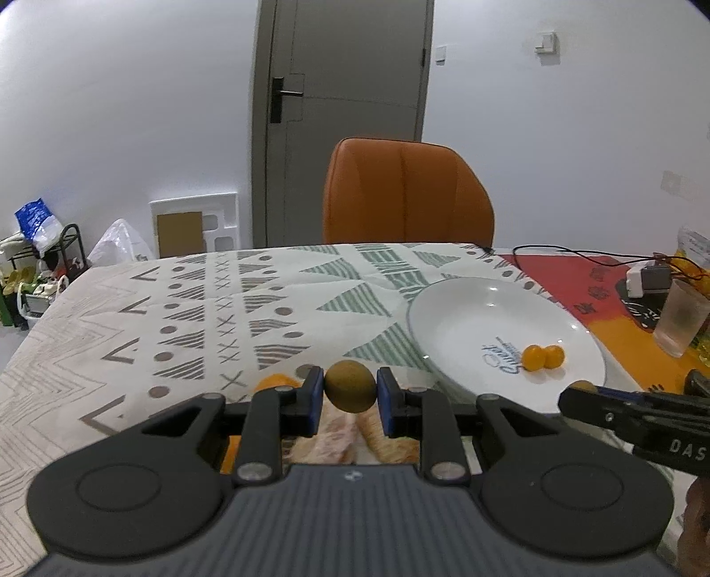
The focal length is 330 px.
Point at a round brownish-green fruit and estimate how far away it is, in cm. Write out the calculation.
Location: (351, 389)
Edge pixels: (350, 360), (350, 412)
Size in the image = 412 - 360 = 52 px
True size ≈ 2.2 cm
Distance from the camera = focal length × true size / size in the image = 330 × 2.2 / 52 = 14.0 cm
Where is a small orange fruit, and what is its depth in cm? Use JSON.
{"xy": [533, 355], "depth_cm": 27.7}
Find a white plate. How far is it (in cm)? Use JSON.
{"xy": [471, 329], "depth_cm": 33.7}
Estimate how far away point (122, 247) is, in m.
1.235
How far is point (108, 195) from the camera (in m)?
1.279
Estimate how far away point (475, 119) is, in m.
1.196
